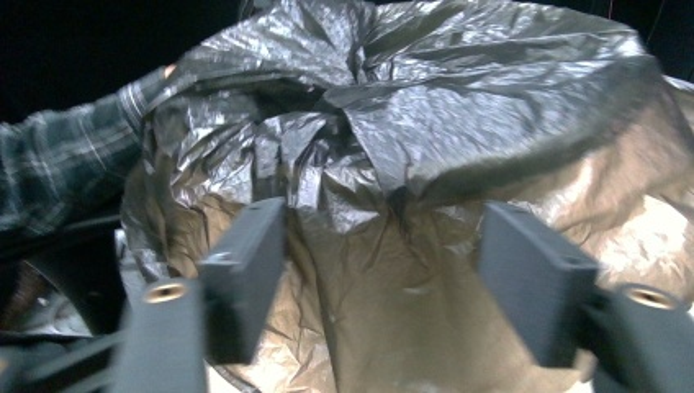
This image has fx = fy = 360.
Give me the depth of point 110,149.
394 millimeters

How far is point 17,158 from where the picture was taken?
388 millimeters

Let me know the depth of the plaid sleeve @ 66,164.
400 millimeters

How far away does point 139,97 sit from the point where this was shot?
375 millimeters

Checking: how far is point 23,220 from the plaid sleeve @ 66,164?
78 millimeters

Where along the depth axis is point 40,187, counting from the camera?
398 millimeters

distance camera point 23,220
398 millimeters

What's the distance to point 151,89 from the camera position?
373 millimeters

